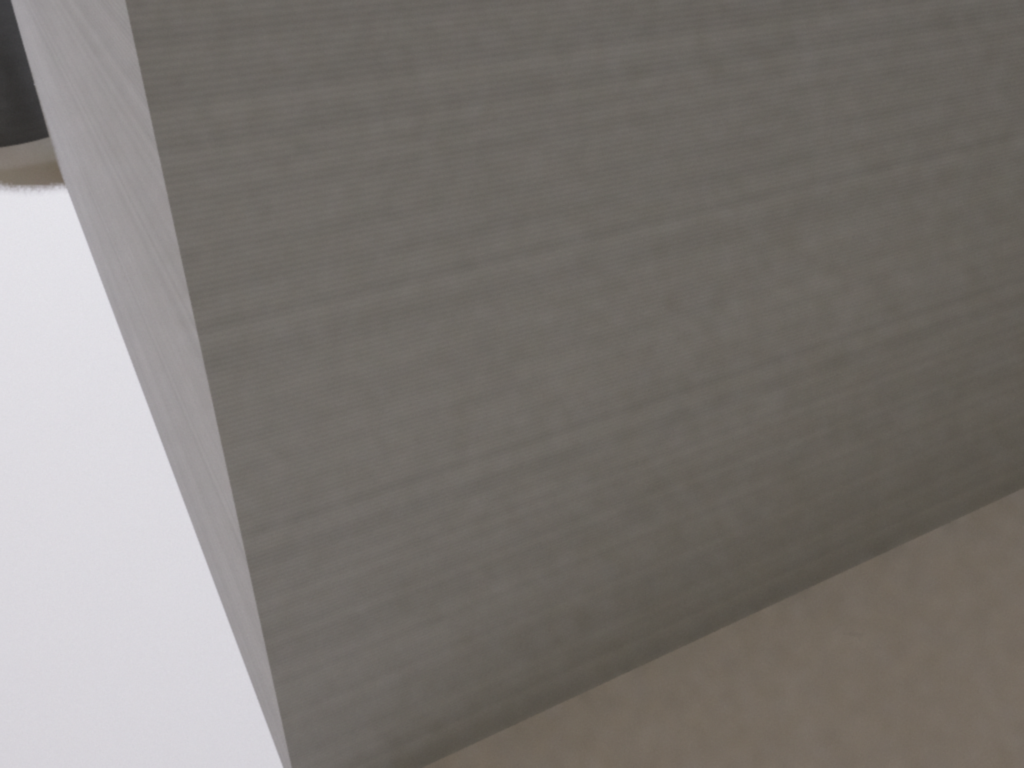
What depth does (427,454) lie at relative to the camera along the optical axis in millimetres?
109

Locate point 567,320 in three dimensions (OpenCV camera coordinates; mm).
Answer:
(7, -7, 109)

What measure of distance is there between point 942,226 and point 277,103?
0.10 m

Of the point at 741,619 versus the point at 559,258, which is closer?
the point at 559,258

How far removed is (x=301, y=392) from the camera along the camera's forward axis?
96 mm

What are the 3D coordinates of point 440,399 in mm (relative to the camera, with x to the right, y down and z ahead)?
(-8, 2, 106)

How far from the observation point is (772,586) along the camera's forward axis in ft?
0.54

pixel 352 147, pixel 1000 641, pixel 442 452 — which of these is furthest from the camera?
pixel 1000 641

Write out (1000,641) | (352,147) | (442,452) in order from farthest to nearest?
(1000,641) > (442,452) > (352,147)

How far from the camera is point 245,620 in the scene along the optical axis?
0.13 metres

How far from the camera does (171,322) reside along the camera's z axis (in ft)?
0.35

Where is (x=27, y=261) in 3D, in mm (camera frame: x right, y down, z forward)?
(-146, -37, 281)

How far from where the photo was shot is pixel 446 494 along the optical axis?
0.373 feet

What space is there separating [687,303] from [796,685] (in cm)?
7.3

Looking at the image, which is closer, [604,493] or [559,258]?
[559,258]

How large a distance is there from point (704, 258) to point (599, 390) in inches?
0.82

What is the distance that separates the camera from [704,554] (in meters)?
0.15

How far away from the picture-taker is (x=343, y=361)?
97 mm

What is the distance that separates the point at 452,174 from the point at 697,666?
100 mm

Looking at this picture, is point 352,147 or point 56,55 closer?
point 352,147

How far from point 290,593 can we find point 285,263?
0.138 ft

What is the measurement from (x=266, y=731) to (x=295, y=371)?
7.7 centimetres

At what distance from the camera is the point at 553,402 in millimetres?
115
